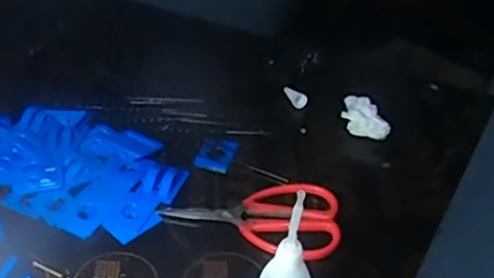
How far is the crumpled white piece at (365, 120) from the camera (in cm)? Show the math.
Edges: (345, 128), (391, 128)
True span across the line of sight ≈ 4.3 cm
Span in pixels = 391 − 345 = 46 px
Focal length ≈ 580 px
Depth = focal length × true span / span in pixels = 580 × 4.3 / 46 = 54.2 cm
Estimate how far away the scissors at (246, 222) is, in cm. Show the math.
Edges: (157, 211), (337, 224)
True span across the line of sight ≈ 15.0 cm
Span in pixels = √((337 − 157)² + (224 − 211)²) = 180 px
Depth = focal length × true span / span in pixels = 580 × 15.0 / 180 = 48.3 cm
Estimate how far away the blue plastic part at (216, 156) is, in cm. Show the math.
Edges: (224, 138), (209, 171)
True span across the line of sight ≈ 3.3 cm
Span in pixels = √((224 − 209)² + (171 − 138)²) = 36 px
Depth = focal length × true span / span in pixels = 580 × 3.3 / 36 = 53.2 cm
